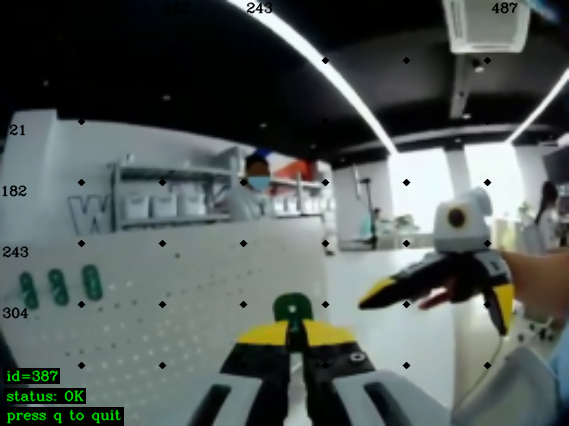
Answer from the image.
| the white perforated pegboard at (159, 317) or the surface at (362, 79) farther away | surface at (362, 79) |
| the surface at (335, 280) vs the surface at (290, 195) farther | surface at (290, 195) |
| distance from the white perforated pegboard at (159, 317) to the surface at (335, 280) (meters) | 1.06 |
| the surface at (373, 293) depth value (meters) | 0.19 |
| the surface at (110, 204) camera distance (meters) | 1.90 |
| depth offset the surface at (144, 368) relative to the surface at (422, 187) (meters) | -4.05 |
